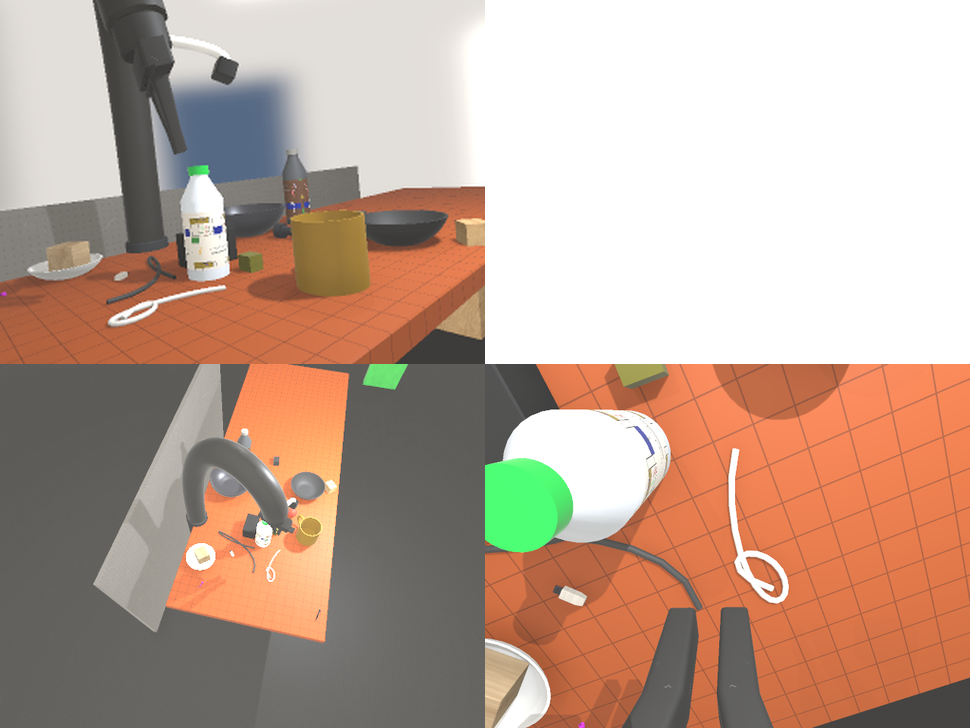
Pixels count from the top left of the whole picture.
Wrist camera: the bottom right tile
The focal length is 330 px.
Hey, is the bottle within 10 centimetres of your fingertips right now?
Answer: yep
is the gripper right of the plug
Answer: yep
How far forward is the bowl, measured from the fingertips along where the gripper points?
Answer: 11.9 centimetres
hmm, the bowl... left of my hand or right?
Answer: left
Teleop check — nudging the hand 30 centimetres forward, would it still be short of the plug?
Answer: nope
